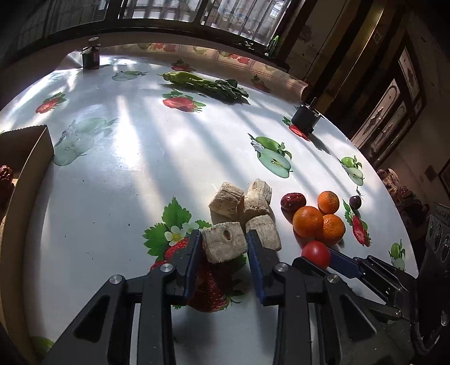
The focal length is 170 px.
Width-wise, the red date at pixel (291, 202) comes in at 2.1 cm.
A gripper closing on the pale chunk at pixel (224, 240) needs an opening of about 2.8 cm.
